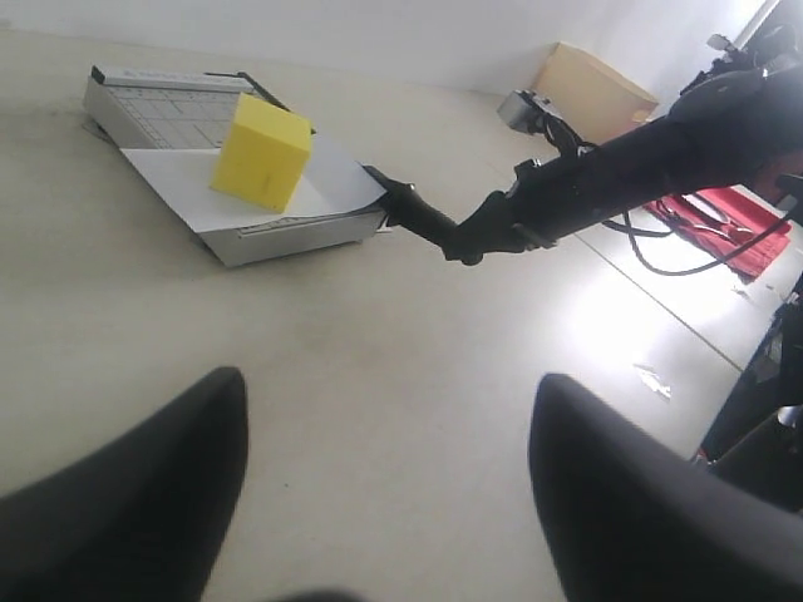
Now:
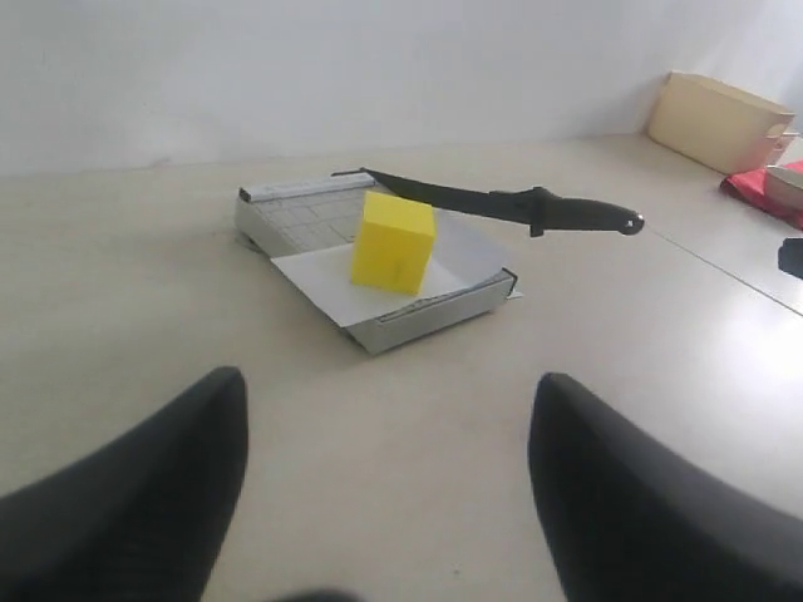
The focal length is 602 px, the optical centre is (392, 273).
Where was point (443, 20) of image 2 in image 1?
out of view
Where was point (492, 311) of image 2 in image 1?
[359, 242]
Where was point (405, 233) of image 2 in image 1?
[278, 143]
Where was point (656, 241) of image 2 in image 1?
hidden
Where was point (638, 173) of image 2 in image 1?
[516, 134]
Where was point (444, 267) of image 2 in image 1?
[316, 189]
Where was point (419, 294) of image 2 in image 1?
[286, 211]
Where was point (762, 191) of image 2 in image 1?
hidden
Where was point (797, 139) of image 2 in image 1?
hidden
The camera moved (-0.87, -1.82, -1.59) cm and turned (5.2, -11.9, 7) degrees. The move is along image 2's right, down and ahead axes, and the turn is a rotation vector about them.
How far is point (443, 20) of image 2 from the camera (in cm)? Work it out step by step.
In image 1: out of view, so can't triangulate
Estimated depth ≈ 82.7 cm
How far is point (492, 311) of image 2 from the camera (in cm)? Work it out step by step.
In image 1: (359, 242)
Lens distortion: small
Without the rotation = (359, 242) rotated by (-5.2, 11.9, -7) degrees = (484, 293)
Shift in y = 293 - 311 = -18 px
Pixels from centre = 293 - 273 = 20 px
Depth = (focal length * move down - pixels from centre * move ahead) / shift = (602 * (-1.82) - 20 * (-1.59)) / (-18) = (-1095.64 - (-31.8)) / (-18) = -1063.84 / (-18) = 59.1 cm
